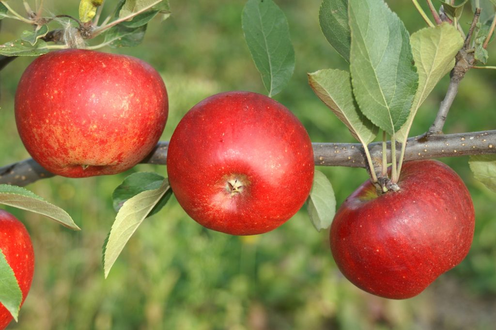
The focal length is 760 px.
[request] Distance of the green leaf at pixel 431,63 relative to the apple on branch at pixel 89,111?
[reply] 166 mm
[request] How far away from the viewer does the apple on branch at pixel 89,111 sit?
[reply] 373 mm
[request] camera to the small twig at pixel 455,78 distance pls
[reply] 386 mm
[request] How far away does the green leaf at pixel 431,63 sit from the point where this was shot?
[reply] 359 mm
[request] depth of pixel 381,38
[reply] 352 mm
[request] How far is pixel 434,50 from where the picture was taken?
[reply] 354 mm
[request] Estimate the real-world distance between pixel 434,50 and the small twig at pixel 455,78.
[reply] 39 mm
[request] From the camera, how far is pixel 55,39?
[reply] 401 mm
